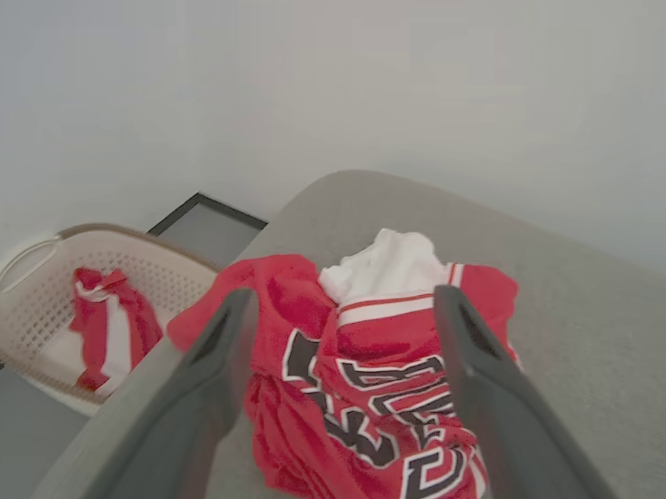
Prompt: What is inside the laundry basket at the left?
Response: A piece of red and white cloth is in the basket.

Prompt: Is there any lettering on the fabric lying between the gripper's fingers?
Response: Yes, there is.

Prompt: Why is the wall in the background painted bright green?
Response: The wall isn't bright green; it is a plain pale grey or off-white.

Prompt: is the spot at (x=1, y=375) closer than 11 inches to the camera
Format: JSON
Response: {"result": false}

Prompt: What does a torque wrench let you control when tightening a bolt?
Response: How much turning force is applied

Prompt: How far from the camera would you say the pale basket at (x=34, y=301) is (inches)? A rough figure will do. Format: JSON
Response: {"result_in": 24}

